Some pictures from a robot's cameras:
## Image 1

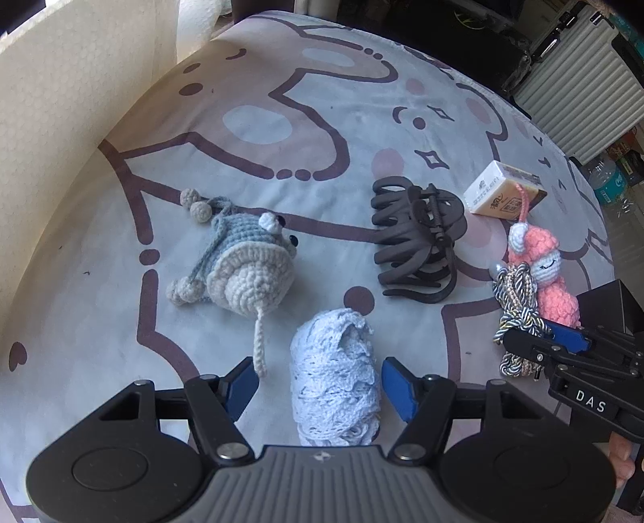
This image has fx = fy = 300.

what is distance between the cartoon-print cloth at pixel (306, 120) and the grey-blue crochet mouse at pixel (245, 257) 0.173 m
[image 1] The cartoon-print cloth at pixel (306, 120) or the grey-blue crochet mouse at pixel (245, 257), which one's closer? the grey-blue crochet mouse
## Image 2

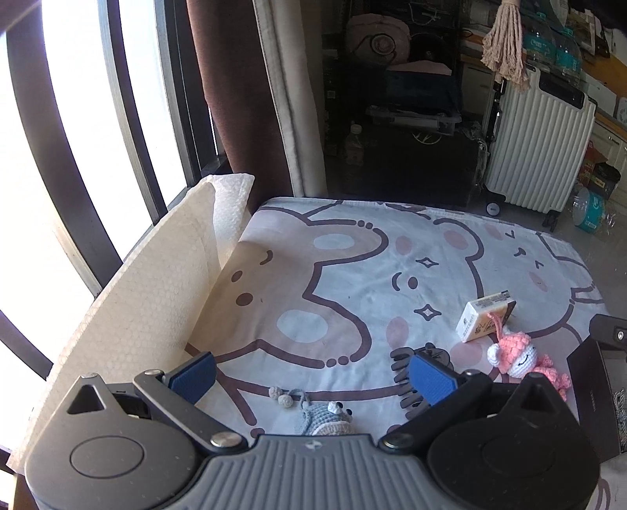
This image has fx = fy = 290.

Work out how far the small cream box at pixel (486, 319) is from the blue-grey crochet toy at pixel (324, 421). 0.227 m
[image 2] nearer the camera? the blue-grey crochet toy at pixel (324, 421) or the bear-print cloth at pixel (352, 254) the blue-grey crochet toy
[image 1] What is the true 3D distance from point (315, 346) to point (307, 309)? 0.044 m
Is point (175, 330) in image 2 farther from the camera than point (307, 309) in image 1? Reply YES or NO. YES
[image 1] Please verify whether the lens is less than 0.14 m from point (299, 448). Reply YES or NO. YES
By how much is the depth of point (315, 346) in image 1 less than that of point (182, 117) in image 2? 0.266 m
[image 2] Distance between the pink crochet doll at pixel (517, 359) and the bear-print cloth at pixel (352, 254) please 0.288 m
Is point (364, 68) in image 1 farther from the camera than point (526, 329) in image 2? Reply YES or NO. NO
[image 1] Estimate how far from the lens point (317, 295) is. 0.195 m
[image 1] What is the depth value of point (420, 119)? 0.279 m
